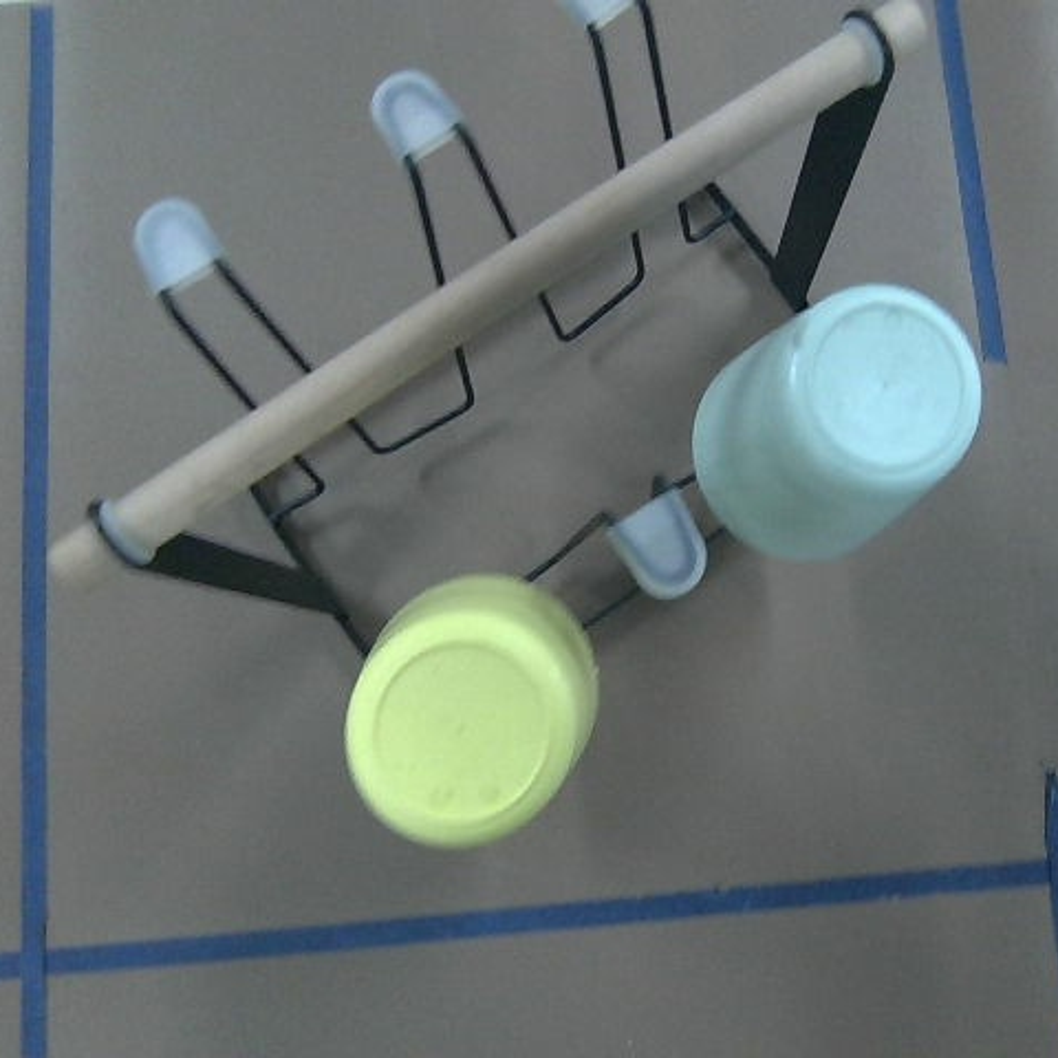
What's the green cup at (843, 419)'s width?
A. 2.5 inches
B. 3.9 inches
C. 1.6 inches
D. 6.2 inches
A
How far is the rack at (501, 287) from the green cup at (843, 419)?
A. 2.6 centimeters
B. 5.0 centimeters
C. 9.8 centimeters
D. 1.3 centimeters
C
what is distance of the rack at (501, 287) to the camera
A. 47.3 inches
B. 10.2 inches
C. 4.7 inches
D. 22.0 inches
B
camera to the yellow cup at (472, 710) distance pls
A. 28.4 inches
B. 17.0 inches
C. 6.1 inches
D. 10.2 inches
D
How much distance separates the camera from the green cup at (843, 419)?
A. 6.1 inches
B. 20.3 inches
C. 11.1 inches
C
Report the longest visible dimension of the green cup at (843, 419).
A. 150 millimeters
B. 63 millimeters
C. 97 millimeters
C
